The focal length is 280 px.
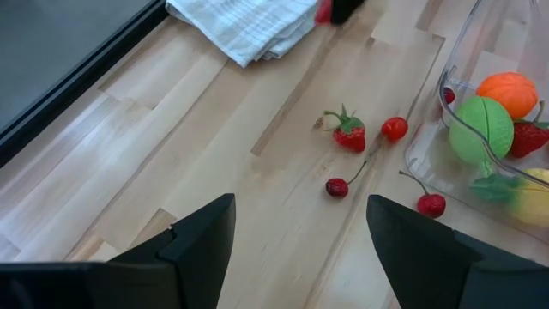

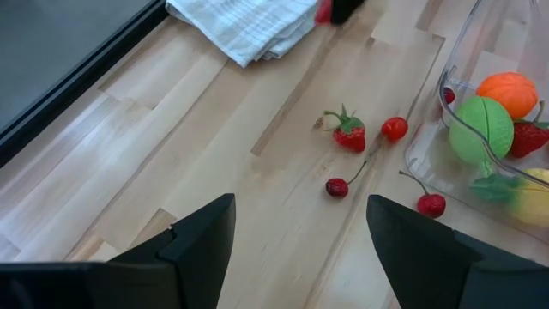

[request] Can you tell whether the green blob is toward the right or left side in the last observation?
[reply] right
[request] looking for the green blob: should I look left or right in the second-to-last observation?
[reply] right
